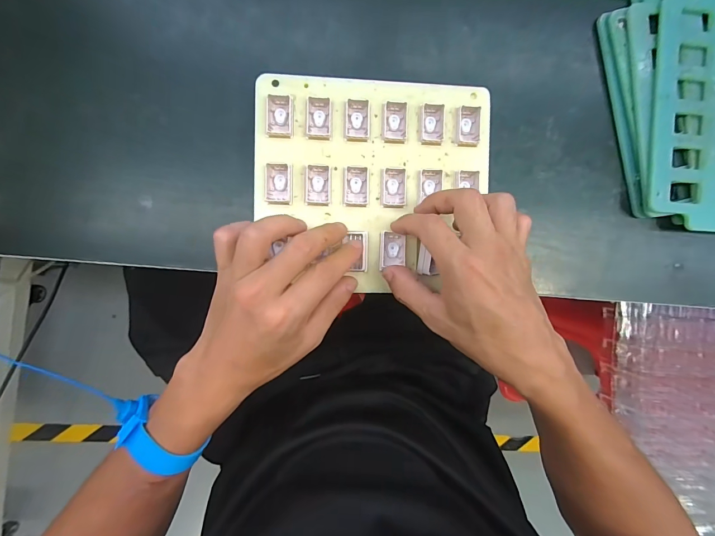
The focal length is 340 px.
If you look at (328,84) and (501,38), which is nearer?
(328,84)

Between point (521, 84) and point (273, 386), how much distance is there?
0.398 metres

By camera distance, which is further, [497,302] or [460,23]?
[460,23]

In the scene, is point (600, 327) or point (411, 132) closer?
point (411, 132)

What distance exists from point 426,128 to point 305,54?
0.128 meters

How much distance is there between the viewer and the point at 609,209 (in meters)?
0.328

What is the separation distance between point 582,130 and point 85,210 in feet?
1.533

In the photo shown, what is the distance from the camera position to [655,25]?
0.305 m

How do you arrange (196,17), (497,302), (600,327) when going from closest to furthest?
(497,302), (196,17), (600,327)

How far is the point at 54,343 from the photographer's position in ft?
3.456

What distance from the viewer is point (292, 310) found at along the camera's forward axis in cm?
21.5

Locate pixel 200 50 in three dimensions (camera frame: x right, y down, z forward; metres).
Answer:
(-0.137, -0.191, 0.293)

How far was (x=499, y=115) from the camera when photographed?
0.315 metres

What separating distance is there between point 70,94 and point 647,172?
52.4cm

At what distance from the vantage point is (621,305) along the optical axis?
0.579m

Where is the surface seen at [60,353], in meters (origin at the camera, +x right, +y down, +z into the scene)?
(-0.925, 0.265, 1.077)

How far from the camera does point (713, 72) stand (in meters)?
0.309

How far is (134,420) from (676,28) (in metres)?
0.571

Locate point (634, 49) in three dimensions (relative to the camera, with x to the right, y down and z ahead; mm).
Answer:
(261, -206, 308)

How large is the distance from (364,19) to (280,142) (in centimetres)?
14.5

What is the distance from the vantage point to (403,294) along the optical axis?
26.0 centimetres

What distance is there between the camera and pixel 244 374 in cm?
23.2

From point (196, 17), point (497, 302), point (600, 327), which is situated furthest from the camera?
point (600, 327)
